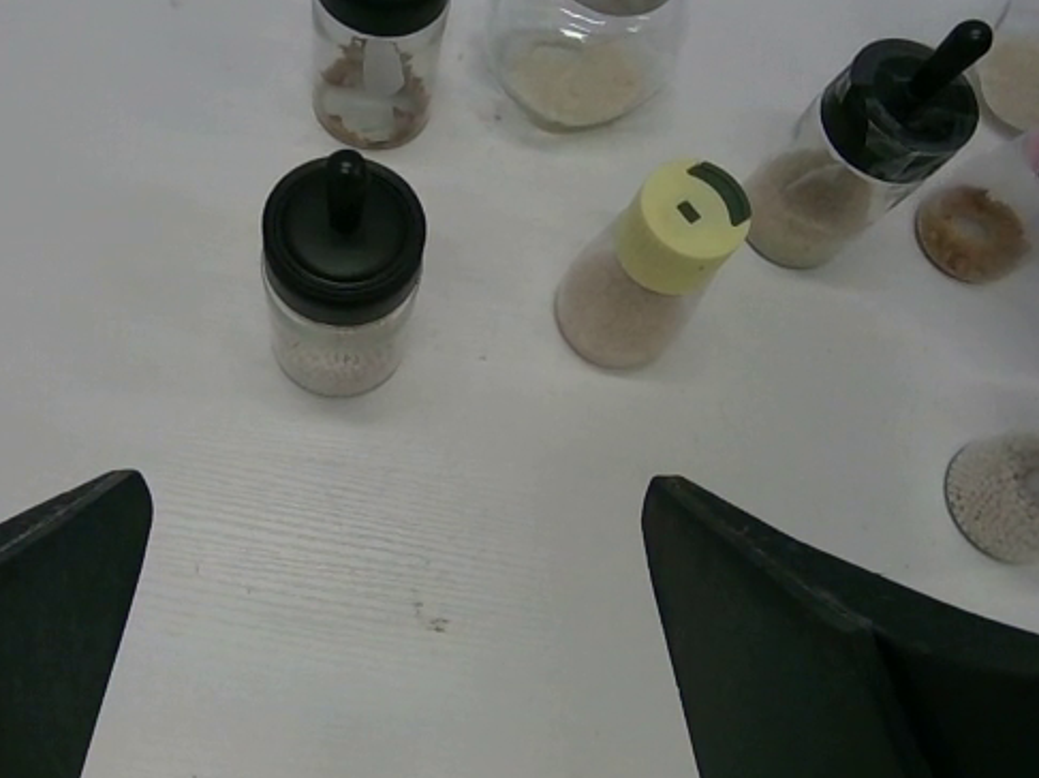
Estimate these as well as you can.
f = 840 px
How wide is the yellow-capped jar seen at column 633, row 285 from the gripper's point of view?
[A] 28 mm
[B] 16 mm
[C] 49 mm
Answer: C
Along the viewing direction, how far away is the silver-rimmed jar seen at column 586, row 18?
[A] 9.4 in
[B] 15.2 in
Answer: B
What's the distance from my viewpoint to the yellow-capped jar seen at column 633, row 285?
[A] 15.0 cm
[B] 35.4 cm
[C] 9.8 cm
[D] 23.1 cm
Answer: B
